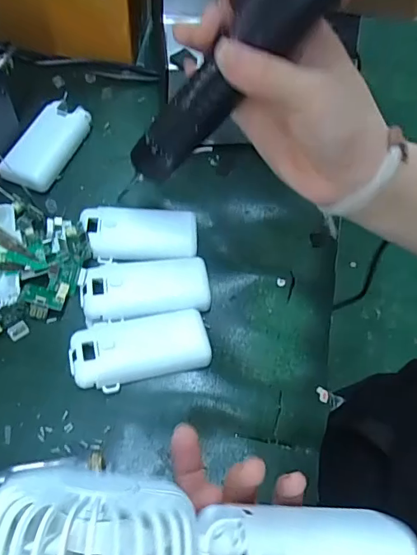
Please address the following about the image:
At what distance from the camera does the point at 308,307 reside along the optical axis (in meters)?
0.34

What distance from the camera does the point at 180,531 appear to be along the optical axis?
0.17m

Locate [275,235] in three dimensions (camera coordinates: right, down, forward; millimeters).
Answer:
(56, -34, 381)

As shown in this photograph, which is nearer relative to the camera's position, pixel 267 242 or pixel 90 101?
pixel 267 242

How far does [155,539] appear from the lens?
160mm

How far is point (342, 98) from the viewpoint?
0.27 meters

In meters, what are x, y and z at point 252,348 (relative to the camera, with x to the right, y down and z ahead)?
(0.033, 0.053, 0.326)

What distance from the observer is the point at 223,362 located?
0.32m

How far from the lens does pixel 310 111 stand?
10.32 inches

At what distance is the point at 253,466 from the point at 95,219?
0.23 meters

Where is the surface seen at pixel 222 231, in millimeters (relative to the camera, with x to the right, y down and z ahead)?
(12, -38, 384)

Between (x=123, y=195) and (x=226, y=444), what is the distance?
0.705 feet

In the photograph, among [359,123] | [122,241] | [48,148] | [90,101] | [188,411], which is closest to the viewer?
[359,123]

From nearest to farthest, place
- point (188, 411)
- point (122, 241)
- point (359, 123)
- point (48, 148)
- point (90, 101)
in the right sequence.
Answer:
point (359, 123), point (188, 411), point (122, 241), point (48, 148), point (90, 101)

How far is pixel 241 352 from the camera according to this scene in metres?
0.32

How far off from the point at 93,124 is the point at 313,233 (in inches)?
8.66

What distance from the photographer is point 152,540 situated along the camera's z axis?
15.9cm

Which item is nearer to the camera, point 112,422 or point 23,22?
point 112,422

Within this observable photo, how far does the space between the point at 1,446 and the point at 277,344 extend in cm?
20.3

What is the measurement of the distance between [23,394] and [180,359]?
0.11 metres

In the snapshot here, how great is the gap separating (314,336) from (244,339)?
52 mm

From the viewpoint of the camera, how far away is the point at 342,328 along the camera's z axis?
45.11 inches

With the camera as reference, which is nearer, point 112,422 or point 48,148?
point 112,422
